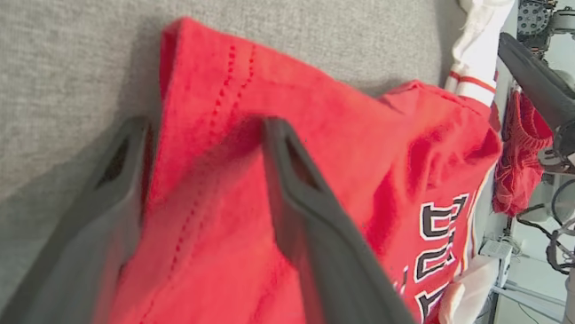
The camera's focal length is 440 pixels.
Range to the shirt located at 200,264? Report lengths in centimeters. ~11.3cm
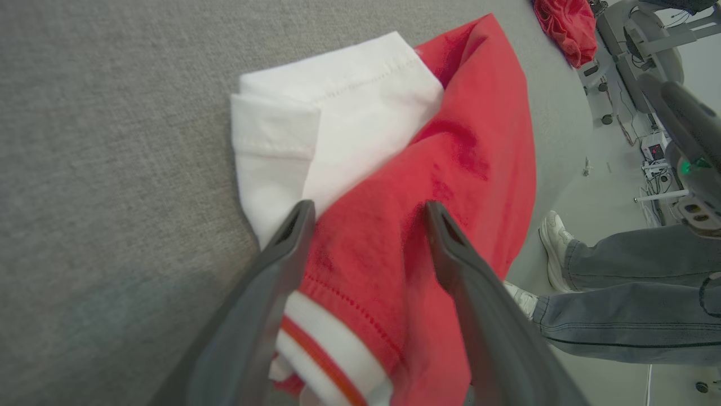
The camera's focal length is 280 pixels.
Range to the garment located at 478,141? Report lengths in centimeters. ~12.7cm
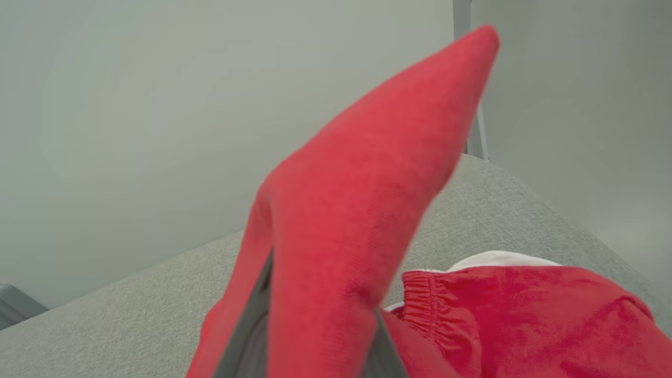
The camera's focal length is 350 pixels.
Range to the spot at 59,14? Report lengths in centimeters. ~39.1cm
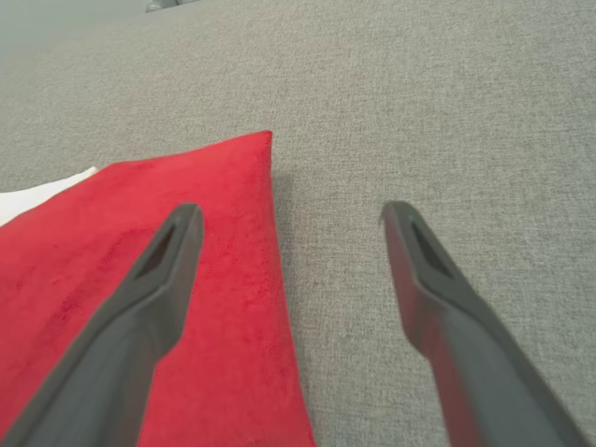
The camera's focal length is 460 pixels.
Range to the spot at 286,130? Report lengths in centimeters. ~25.3cm
